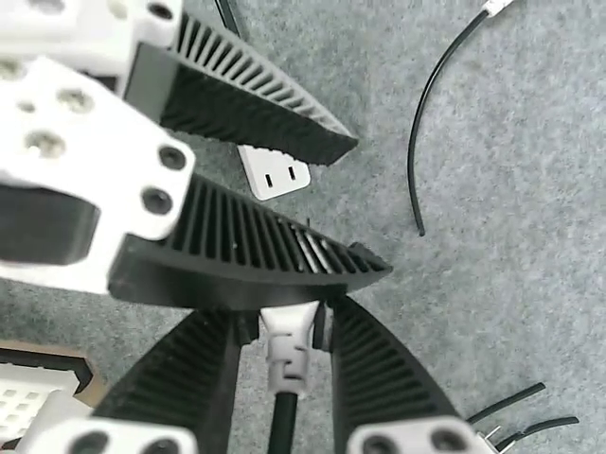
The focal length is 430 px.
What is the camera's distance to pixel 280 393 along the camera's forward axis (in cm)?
10.9

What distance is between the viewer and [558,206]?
27.1 centimetres

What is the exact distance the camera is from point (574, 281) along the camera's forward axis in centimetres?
28.7

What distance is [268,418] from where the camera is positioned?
0.893 ft

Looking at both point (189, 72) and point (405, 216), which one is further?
point (405, 216)

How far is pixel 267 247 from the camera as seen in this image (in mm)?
93

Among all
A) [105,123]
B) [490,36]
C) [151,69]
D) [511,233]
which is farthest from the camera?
[511,233]

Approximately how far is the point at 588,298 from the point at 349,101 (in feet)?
0.70

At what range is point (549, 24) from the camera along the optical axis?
0.24m

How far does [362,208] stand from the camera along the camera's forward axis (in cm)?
24.8

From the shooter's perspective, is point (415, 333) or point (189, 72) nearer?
point (189, 72)

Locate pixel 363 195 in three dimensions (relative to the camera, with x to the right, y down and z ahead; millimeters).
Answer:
(30, -19, 246)

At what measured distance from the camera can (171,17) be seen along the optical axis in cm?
10.4

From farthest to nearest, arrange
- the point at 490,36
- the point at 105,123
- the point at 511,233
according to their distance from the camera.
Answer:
the point at 511,233
the point at 490,36
the point at 105,123

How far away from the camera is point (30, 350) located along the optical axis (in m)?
0.23

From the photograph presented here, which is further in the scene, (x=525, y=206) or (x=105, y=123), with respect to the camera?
(x=525, y=206)

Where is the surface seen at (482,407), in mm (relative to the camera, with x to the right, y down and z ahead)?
(120, 126, 300)

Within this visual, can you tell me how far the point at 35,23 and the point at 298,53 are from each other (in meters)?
0.16

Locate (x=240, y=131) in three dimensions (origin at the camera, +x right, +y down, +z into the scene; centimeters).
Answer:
(-2.3, -3.1, 13.8)

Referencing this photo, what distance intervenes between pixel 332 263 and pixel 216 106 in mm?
59

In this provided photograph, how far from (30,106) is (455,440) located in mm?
89

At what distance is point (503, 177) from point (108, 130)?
0.24 metres

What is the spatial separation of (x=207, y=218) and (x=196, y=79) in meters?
0.05
